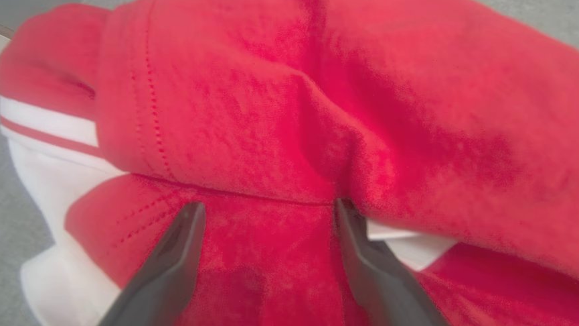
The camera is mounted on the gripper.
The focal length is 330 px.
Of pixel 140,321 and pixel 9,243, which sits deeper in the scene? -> Pixel 9,243
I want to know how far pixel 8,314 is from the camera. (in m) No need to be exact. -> ~0.11 metres
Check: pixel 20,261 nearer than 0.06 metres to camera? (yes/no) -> No
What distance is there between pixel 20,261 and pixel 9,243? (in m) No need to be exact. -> ~0.01 metres
